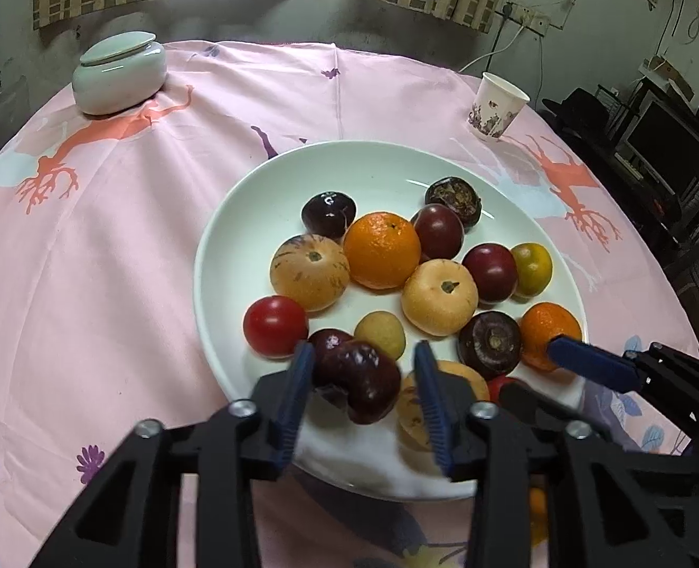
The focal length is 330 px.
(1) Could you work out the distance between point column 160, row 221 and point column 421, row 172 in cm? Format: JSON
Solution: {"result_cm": 21}
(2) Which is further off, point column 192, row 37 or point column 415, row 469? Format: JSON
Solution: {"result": "point column 192, row 37"}
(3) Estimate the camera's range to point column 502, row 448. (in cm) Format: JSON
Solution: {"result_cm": 6}
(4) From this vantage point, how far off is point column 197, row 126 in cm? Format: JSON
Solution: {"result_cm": 28}
